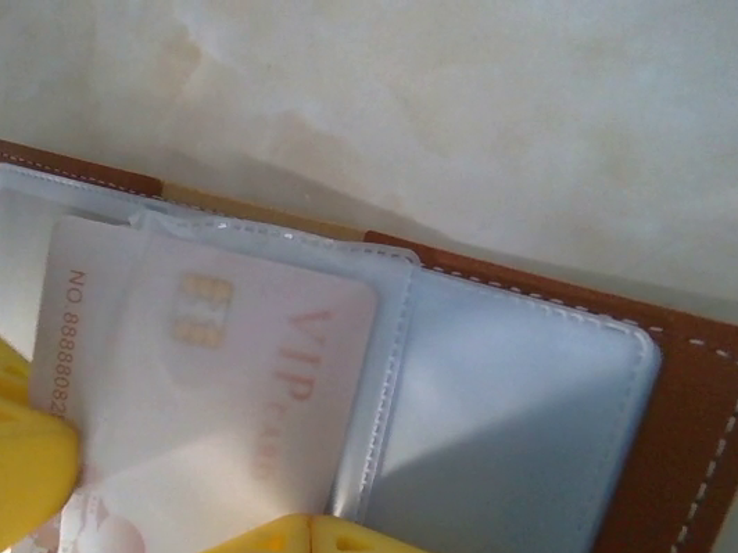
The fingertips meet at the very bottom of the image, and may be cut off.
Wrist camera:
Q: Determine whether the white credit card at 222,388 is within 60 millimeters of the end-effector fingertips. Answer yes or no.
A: Yes.
